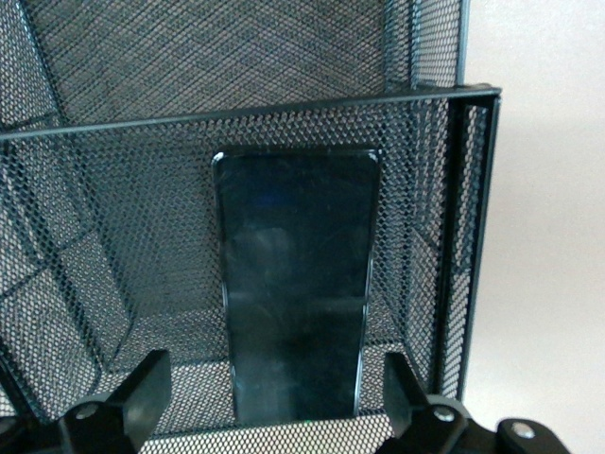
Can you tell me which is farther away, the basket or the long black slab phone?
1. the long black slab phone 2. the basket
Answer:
1
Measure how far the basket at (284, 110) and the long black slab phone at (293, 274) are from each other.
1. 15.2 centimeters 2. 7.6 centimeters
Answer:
2
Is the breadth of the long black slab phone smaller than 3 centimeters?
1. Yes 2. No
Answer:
2
